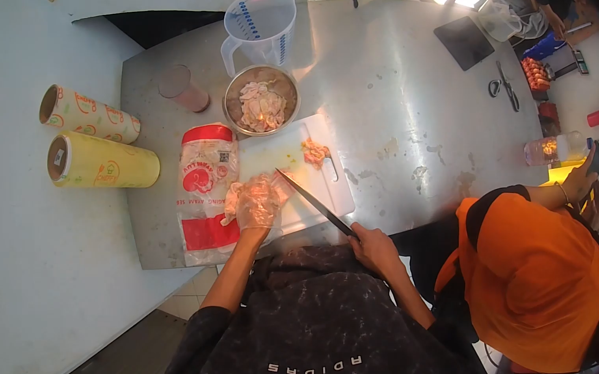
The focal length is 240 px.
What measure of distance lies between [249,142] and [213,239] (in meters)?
0.25

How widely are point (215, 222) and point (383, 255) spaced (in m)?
0.38

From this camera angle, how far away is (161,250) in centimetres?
57.8

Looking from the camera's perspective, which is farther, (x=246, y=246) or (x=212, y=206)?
(x=212, y=206)

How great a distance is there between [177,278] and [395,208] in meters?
0.81

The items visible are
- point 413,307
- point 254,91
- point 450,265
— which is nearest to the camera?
point 413,307

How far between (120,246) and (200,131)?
39.6 cm

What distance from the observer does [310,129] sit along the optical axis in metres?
0.57

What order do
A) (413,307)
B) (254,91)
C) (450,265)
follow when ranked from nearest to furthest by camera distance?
(413,307), (450,265), (254,91)

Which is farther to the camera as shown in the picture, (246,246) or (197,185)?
(197,185)

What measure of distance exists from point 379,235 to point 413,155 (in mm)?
255

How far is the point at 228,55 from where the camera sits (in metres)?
0.43

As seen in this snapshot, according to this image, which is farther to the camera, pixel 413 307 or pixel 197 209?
pixel 197 209

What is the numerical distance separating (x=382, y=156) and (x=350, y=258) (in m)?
0.27

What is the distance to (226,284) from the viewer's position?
0.39 metres

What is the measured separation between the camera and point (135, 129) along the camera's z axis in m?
0.57

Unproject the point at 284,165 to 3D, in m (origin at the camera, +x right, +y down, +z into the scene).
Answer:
(-0.035, -0.051, 0.564)

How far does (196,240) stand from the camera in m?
0.55

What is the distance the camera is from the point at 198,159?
1.735ft

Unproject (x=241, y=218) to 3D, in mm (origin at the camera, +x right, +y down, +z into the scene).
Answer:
(-118, 66, 483)

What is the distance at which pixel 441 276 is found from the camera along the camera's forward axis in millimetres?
462

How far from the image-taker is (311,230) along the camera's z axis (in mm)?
574

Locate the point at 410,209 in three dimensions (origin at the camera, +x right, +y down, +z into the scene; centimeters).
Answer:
(28.6, 5.6, 57.1)
